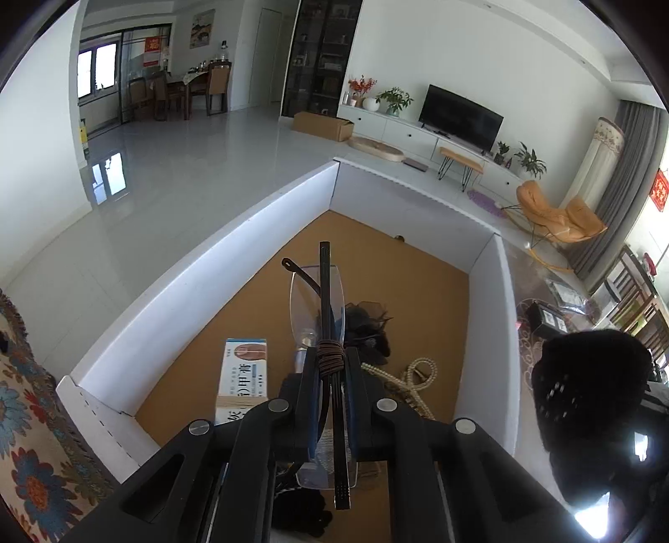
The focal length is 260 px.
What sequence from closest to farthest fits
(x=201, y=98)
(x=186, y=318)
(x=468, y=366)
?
1. (x=186, y=318)
2. (x=468, y=366)
3. (x=201, y=98)

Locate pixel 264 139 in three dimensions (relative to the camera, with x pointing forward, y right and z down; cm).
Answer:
(234.0, -67.2, -159.6)

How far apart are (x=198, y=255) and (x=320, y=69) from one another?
11.150 ft

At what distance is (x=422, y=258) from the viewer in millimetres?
412

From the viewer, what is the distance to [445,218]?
1.221 feet

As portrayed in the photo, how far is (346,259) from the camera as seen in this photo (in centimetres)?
37.2

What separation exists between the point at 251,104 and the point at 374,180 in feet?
14.51

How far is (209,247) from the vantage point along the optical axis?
8.03 inches

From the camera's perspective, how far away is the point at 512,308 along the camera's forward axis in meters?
0.23

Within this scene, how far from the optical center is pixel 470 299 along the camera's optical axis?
14.31 inches

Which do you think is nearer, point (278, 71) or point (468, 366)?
point (468, 366)

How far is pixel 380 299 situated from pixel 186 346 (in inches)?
9.47

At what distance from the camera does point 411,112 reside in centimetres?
231.4

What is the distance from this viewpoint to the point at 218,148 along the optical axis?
2055 millimetres

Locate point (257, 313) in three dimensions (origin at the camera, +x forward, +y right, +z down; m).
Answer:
(0.281, -0.079, 0.027)

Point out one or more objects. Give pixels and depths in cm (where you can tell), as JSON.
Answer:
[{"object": "white-walled box", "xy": [200, 301], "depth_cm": 22.6}, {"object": "black mesh hair bow", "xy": [370, 326]}, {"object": "blue-and-white medicine carton", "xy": [245, 371], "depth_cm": 20.0}, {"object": "flowered cloth", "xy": [29, 417]}]

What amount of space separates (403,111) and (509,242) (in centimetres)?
263.1

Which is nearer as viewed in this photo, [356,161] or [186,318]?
[186,318]
